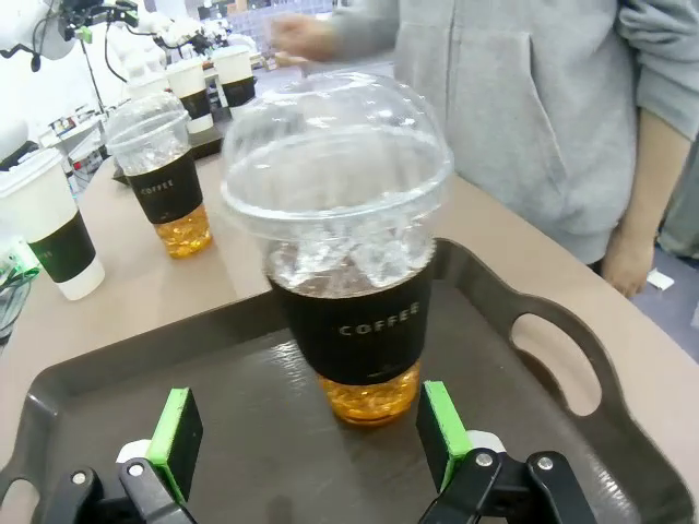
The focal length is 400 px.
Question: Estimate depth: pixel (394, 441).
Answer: 21.2 centimeters

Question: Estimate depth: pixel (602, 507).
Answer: 15.2 centimeters

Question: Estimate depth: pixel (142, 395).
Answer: 26.0 centimeters

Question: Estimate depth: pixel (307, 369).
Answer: 26.4 centimeters

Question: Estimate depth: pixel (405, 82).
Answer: 52.1 centimeters

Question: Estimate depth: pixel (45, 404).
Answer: 24.4 centimeters

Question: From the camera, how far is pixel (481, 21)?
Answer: 35.9 centimeters

